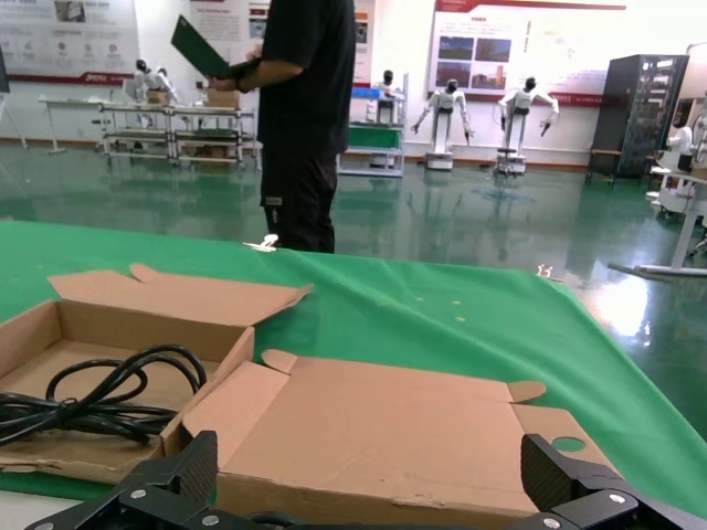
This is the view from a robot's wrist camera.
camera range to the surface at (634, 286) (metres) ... 2.76
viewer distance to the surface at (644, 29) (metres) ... 5.52
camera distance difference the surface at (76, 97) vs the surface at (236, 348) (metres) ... 5.51
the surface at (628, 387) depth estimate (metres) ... 0.50
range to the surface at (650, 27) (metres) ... 5.50
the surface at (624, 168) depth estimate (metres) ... 5.56
